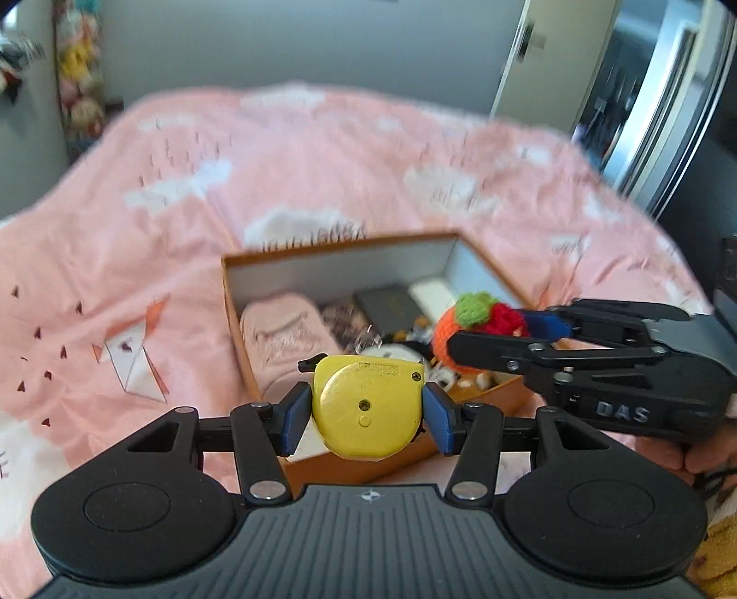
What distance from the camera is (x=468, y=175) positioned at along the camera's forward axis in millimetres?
679

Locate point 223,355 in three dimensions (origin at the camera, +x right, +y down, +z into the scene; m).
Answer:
(-0.161, 0.055, 0.351)

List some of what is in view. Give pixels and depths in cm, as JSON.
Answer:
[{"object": "toy", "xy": [479, 323], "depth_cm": 17.1}, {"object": "open orange box", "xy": [323, 251], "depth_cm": 36.3}, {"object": "pink cloud-print bedspread", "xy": [323, 152], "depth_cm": 52.8}, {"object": "pink pouch", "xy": [286, 337], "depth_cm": 33.1}, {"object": "yellow tape measure", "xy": [366, 408], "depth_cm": 13.3}]

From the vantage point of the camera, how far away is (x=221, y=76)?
1.433m

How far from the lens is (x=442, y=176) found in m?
0.654

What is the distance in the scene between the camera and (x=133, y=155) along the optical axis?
23.06 inches

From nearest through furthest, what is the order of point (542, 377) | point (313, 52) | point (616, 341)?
point (542, 377) → point (616, 341) → point (313, 52)

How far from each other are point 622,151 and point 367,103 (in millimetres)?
3158

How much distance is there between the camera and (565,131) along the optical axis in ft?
6.749

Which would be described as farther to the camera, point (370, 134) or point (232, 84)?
point (232, 84)

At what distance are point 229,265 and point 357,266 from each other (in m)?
0.150

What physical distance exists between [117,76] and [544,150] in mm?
2140

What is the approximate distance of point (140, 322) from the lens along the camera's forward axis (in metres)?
0.328

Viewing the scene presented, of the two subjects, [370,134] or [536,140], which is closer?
[370,134]

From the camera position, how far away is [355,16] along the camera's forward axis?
135.2 centimetres

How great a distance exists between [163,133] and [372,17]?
56.51 inches

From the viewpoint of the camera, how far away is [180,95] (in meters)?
0.824

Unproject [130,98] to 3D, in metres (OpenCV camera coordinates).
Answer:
(-1.355, -1.173, 1.320)
